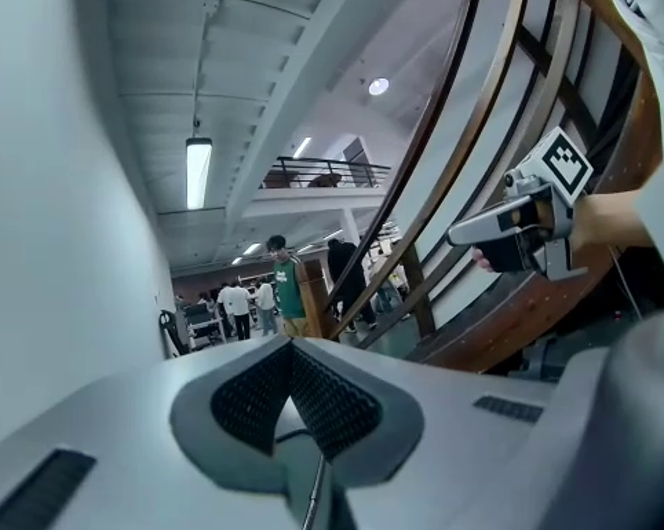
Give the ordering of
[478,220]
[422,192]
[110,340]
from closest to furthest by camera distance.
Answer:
1. [478,220]
2. [110,340]
3. [422,192]

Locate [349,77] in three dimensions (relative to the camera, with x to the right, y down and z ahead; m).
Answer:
(0.548, -3.879, 3.391)

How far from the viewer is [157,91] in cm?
76.9

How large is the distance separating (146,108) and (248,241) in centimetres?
422.6

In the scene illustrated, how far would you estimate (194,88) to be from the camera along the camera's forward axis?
0.895m

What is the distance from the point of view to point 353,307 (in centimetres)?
128.4

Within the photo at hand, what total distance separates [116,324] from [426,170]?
116.19 inches

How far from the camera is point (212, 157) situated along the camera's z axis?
68.69 inches

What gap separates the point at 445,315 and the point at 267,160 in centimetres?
258.2

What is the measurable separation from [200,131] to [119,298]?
4.859 feet

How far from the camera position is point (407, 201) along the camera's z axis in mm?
2487

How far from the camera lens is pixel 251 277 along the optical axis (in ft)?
19.018

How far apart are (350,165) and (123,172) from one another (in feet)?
16.994

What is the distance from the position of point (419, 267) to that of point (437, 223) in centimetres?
56.0

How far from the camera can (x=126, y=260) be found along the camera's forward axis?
92.6cm

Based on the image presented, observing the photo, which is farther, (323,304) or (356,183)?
(356,183)

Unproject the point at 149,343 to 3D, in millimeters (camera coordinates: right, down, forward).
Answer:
(-1287, 630, 1127)

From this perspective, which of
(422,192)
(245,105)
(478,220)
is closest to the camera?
(478,220)

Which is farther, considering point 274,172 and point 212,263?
point 212,263

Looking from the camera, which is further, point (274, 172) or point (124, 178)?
point (274, 172)

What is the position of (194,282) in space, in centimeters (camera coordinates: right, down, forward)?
(-403.7, 63.5, 535.3)

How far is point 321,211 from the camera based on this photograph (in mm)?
4256

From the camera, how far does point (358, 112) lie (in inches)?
167.52
